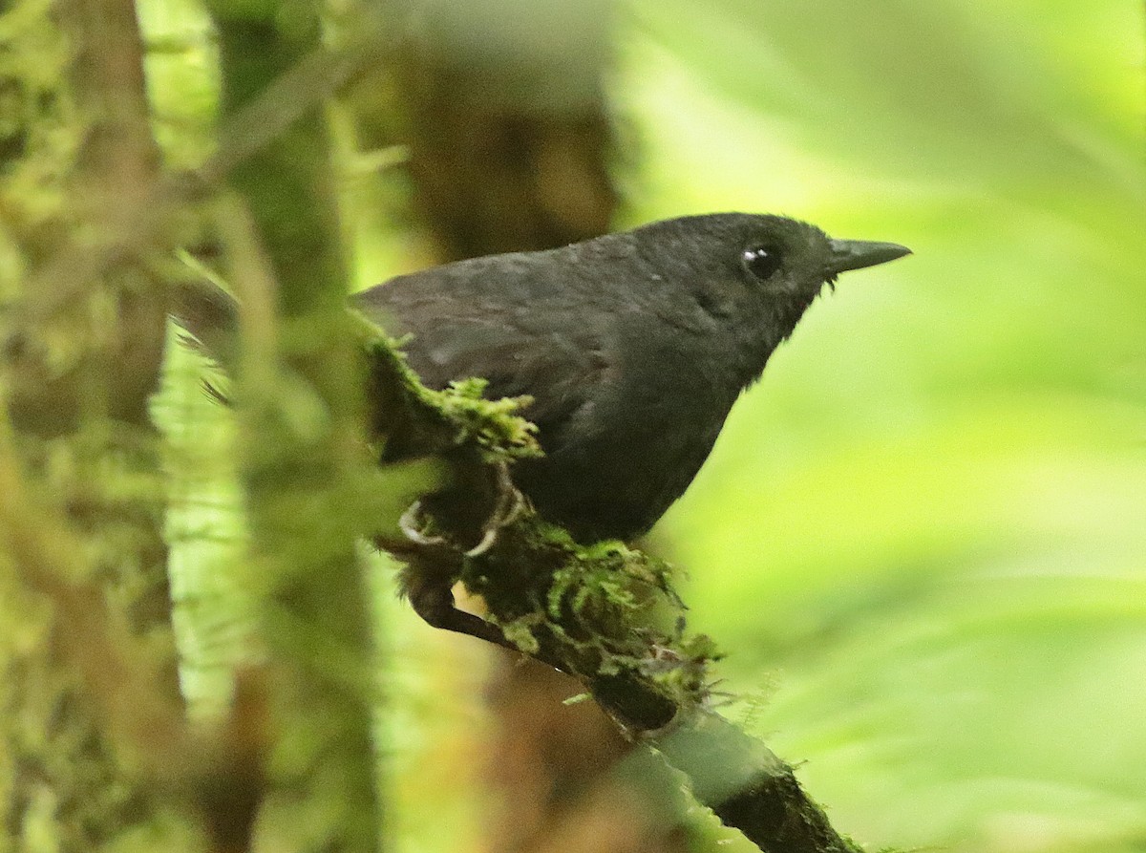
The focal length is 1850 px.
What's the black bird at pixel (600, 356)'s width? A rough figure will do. 0.04 m
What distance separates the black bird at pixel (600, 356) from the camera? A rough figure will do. 0.27 m
